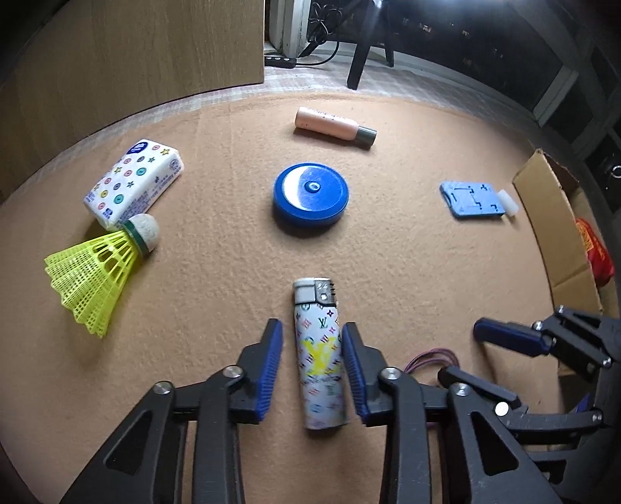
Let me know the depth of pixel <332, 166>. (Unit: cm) Around 20.0 cm.
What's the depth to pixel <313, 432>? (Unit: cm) Around 11.8 cm.
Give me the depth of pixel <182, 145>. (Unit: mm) Around 195 mm.
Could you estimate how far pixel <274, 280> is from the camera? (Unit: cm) Around 15.3 cm.
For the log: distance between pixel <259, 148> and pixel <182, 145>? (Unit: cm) Around 8.3 cm.
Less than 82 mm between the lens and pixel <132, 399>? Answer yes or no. No.
